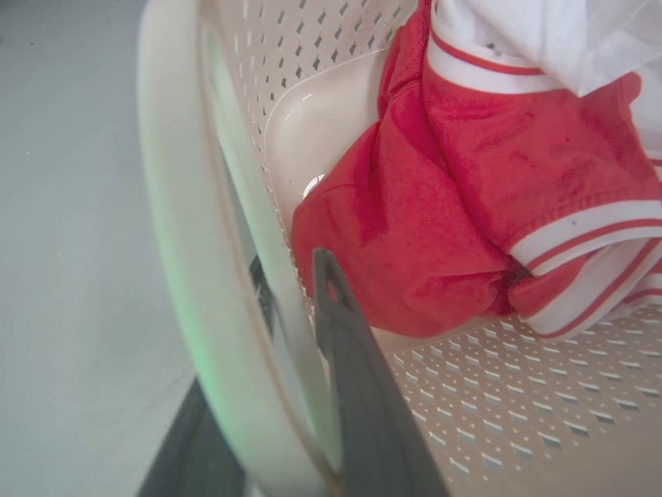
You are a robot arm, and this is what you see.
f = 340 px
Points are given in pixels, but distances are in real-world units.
- How far is the spot at (102,431) located from the spot at (67,404)? No need to be exact. Answer in a sentence.
- The straight-line distance between the spot at (102,431) and the spot at (67,404) is 3 cm.
- Estimate the true distance between the spot at (112,191) and the spot at (129,144). No need to be exact. Answer in a sentence.
- A straight line from the spot at (112,191) to the spot at (129,144) would be 3 cm long.
- More than 8.3 cm between the camera and the spot at (67,404)? (Y/N)
- Y
- The spot at (102,431) — depth? No need to be exact. Answer in a sentence.
- The depth at the spot at (102,431) is 21 cm.
- Could you work out the distance between the spot at (383,163) and the spot at (554,295)? No need to be exact. Answer in a sentence.
- From the spot at (383,163) to the spot at (554,295) it is 12 cm.
